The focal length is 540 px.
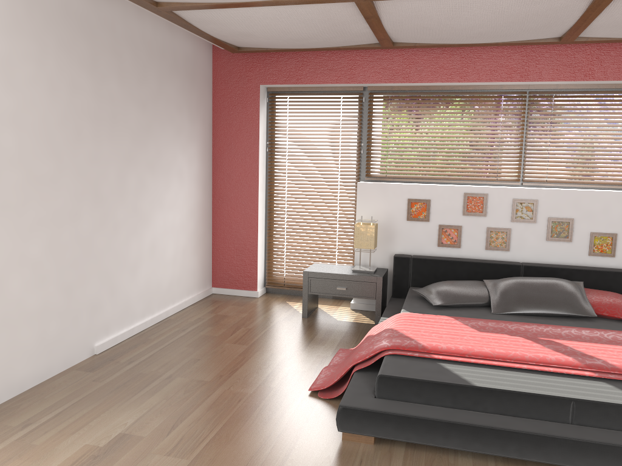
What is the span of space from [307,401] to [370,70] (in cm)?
310

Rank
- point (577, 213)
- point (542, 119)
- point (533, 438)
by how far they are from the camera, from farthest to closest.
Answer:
point (542, 119)
point (577, 213)
point (533, 438)

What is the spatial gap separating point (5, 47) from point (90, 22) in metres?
0.78

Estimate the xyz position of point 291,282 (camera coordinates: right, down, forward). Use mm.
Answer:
(-197, 509, 5543)

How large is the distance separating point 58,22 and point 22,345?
1928 mm

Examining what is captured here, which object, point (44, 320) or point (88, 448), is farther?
point (44, 320)

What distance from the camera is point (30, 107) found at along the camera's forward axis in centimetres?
307

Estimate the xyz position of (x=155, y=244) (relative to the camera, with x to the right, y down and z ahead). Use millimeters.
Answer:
(-1289, 98, 4457)

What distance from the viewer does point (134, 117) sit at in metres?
4.07

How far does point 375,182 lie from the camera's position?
494cm

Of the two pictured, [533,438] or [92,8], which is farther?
[92,8]

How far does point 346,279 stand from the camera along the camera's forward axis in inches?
183

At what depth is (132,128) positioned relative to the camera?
405cm

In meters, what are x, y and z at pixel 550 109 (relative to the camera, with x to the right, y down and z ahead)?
(2.10, -1.08, 4.73)

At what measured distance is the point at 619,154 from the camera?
4.64m

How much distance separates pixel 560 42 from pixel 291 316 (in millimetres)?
3162

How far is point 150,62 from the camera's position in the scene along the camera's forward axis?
4239 millimetres

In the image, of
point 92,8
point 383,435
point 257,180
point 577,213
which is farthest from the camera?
point 257,180

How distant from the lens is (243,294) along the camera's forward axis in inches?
216

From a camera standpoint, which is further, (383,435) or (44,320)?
(44,320)

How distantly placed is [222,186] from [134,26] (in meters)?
1.83

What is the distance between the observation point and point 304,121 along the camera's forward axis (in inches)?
211

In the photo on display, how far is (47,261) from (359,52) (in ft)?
10.5
